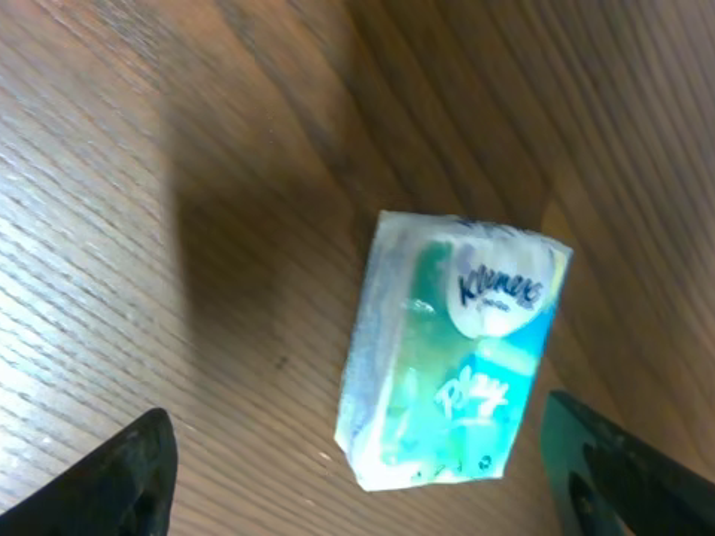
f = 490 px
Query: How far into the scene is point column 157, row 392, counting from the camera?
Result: approx. 13.0 centimetres
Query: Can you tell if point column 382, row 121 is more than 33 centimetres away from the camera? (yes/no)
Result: no
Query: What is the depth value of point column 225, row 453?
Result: approx. 14.3 centimetres
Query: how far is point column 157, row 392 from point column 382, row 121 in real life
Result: approx. 9.6 centimetres
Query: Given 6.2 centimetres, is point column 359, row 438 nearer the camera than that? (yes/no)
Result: no
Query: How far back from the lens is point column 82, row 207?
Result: approx. 11.1 centimetres
